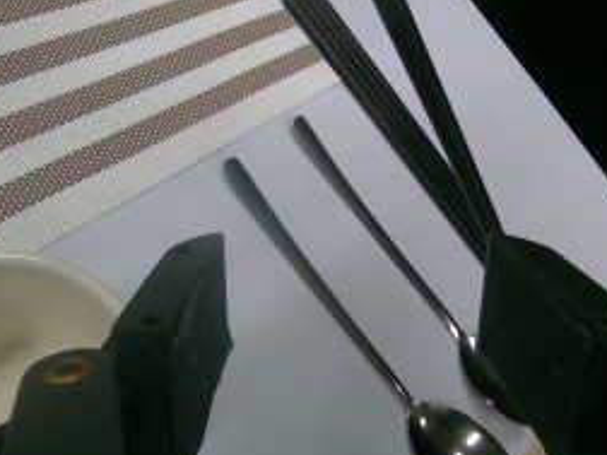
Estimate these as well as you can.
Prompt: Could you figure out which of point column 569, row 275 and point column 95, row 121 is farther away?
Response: point column 95, row 121

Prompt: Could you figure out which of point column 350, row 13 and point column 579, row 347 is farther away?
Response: point column 350, row 13

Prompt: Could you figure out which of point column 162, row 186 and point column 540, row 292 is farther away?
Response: point column 162, row 186

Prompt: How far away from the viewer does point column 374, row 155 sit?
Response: 27.3 centimeters

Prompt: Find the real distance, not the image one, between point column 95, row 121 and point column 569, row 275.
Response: 18.1 centimeters

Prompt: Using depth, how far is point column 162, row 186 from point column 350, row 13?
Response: 16.5 centimeters

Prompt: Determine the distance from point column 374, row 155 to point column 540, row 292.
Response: 19.8 centimeters

